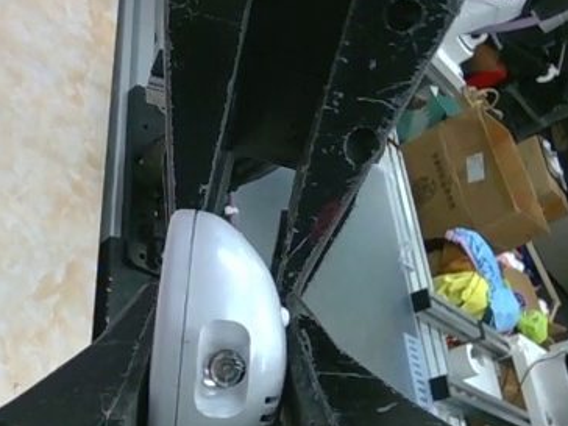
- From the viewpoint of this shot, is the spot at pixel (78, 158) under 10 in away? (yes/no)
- no
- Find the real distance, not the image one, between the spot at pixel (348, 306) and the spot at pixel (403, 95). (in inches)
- 26.0 in
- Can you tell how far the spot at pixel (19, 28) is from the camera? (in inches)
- 22.1 in
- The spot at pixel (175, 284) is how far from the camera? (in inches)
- 3.6 in
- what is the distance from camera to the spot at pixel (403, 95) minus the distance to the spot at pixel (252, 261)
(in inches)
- 2.2 in
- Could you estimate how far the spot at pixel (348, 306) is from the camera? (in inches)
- 31.6 in
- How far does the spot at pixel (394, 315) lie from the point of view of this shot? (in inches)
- 35.0 in
